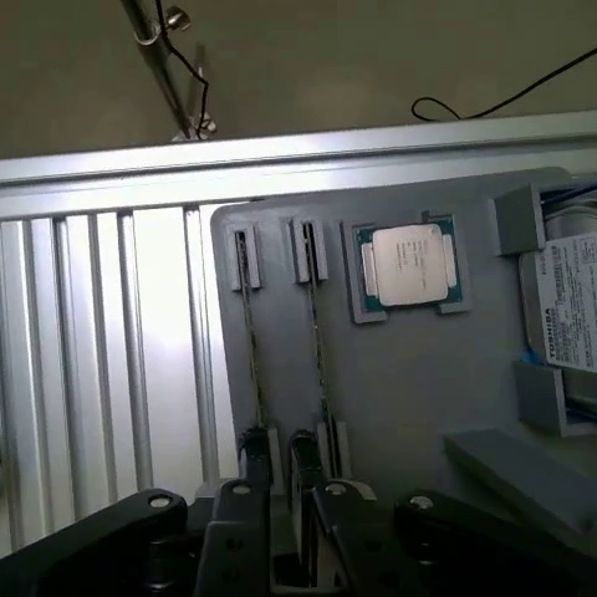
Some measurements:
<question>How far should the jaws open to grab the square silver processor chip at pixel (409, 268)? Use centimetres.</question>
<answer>4.3cm</answer>
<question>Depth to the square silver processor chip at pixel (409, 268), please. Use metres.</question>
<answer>0.262m</answer>
